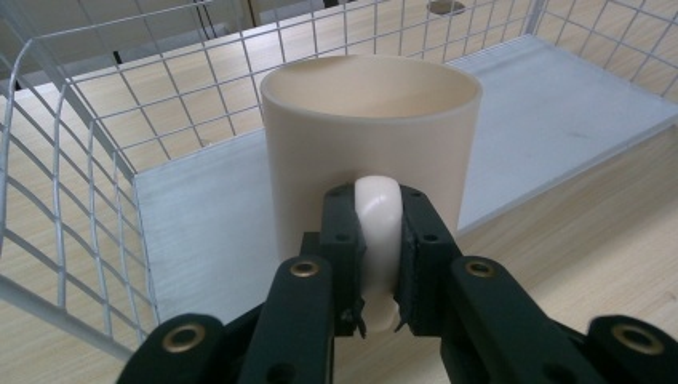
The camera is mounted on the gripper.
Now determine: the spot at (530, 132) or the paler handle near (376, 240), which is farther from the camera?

The spot at (530, 132), I'd say.

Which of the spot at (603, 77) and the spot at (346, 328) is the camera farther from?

I'd go with the spot at (603, 77).

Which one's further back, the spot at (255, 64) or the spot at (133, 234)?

The spot at (255, 64) is more distant.

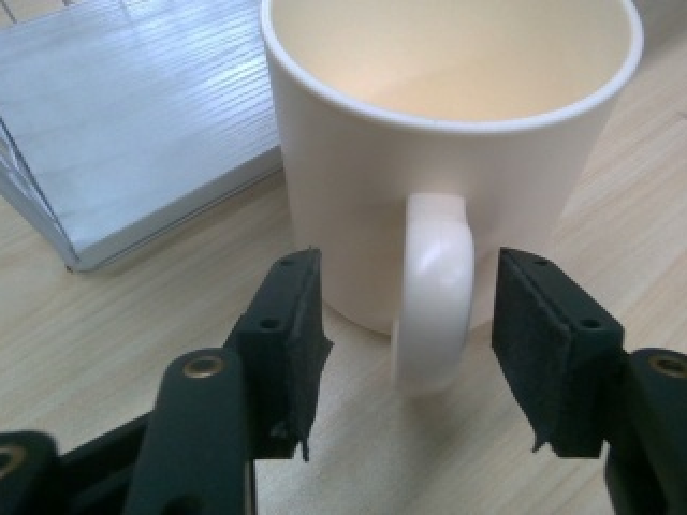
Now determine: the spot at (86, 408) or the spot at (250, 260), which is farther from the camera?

The spot at (250, 260), I'd say.

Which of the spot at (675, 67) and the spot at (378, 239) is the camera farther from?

I'd go with the spot at (675, 67).

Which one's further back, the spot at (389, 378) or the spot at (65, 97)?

The spot at (65, 97) is more distant.

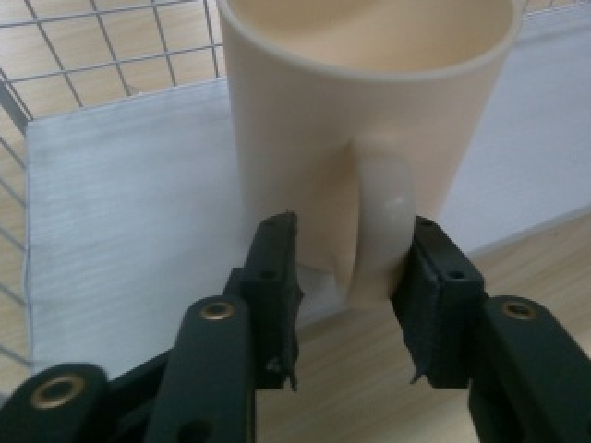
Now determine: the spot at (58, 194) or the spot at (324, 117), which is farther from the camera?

The spot at (58, 194), I'd say.

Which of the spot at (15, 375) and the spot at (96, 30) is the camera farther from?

I'd go with the spot at (96, 30).

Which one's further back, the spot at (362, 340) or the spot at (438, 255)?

The spot at (362, 340) is more distant.

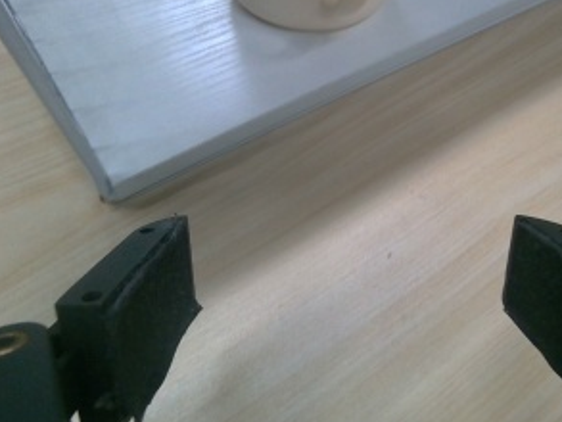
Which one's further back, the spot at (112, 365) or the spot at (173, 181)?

The spot at (173, 181) is more distant.

